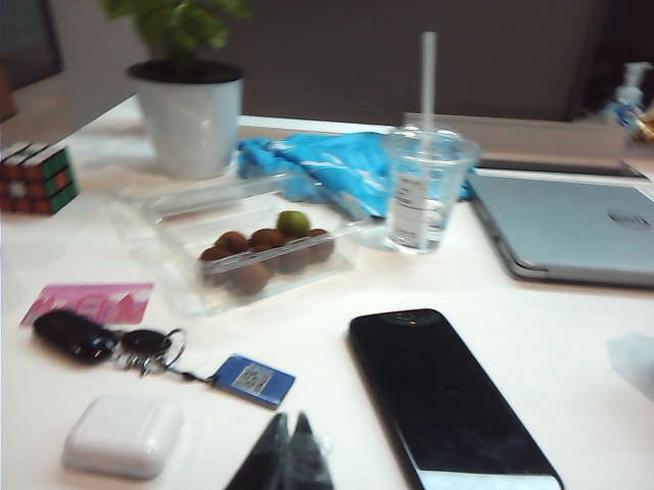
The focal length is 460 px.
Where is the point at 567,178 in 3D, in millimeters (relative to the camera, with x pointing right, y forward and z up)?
(351, 705, 103)

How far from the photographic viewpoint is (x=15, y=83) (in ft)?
10.445

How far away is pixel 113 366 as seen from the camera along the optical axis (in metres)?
0.312

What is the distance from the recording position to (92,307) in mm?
361

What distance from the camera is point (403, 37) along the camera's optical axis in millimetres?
731

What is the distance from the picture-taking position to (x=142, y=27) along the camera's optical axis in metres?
0.506

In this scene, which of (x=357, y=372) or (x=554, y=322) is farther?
(x=554, y=322)

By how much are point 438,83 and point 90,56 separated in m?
2.583

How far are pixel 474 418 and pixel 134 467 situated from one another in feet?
0.640

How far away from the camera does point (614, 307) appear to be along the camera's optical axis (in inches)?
16.45

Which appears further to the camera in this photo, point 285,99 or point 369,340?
point 285,99

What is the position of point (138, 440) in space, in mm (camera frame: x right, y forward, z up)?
(-103, 244, -102)

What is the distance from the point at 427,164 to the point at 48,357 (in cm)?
32.9

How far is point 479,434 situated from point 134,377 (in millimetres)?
221

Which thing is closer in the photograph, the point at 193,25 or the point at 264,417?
the point at 264,417

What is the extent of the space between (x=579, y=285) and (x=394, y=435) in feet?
0.892

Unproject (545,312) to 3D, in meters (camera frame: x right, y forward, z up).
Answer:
(0.181, 0.403, -0.058)

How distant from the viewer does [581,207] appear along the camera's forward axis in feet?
1.823

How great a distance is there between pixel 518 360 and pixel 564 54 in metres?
0.598

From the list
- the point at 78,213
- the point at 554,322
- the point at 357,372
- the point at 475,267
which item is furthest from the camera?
the point at 78,213

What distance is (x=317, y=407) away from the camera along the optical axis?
0.295m

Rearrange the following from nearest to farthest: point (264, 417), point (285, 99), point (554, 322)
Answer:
point (264, 417) → point (554, 322) → point (285, 99)

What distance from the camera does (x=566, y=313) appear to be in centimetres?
40.4
